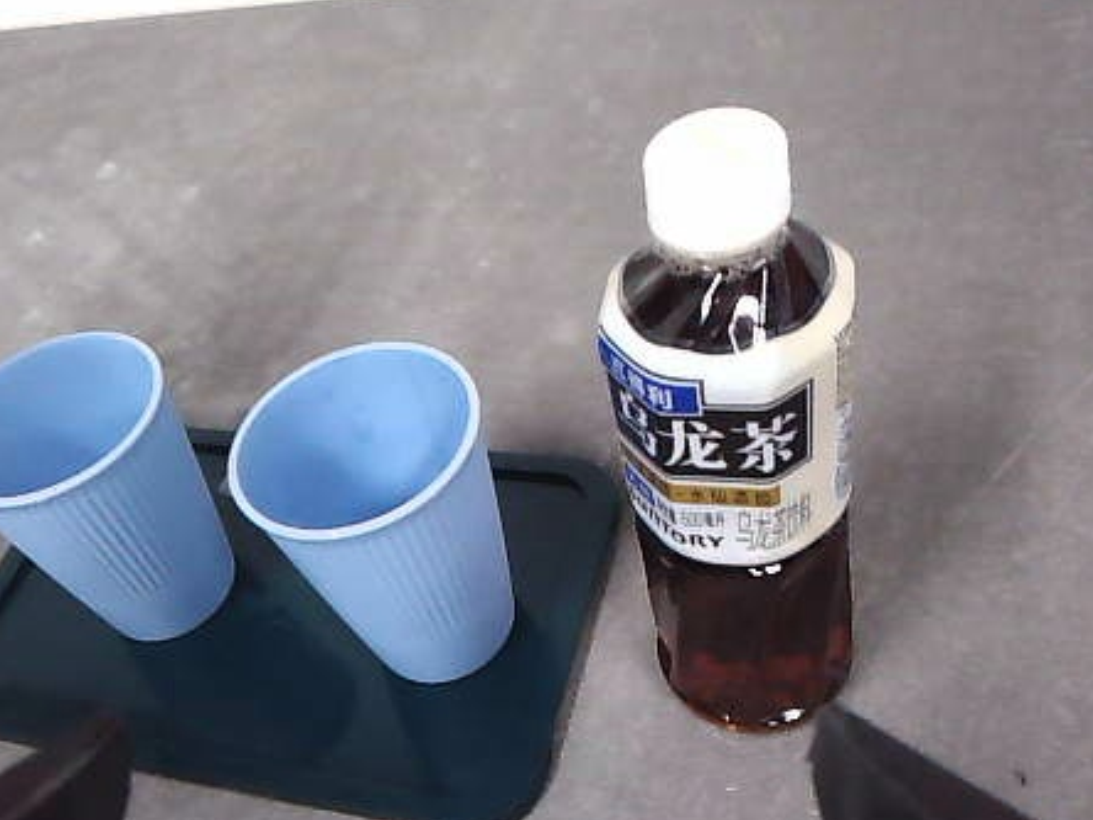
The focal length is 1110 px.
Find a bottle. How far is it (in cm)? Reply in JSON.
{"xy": [727, 316], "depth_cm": 24.5}
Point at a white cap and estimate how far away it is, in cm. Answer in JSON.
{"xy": [715, 168], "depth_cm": 23.2}
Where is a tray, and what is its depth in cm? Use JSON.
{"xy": [267, 703], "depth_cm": 41.4}
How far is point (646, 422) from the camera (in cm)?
26.7
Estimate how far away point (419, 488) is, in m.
0.407
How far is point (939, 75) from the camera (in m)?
0.568
